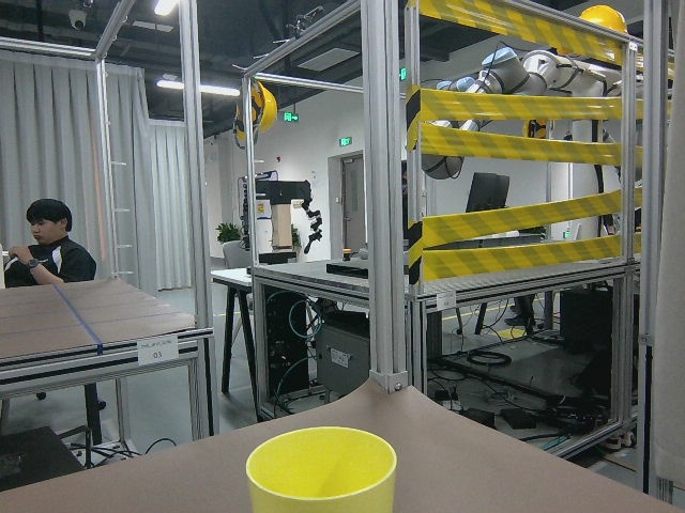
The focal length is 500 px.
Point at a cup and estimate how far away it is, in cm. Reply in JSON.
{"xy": [329, 469], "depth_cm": 29.8}
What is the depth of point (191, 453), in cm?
46.9
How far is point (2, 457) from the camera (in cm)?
147.0
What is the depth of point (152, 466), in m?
0.446
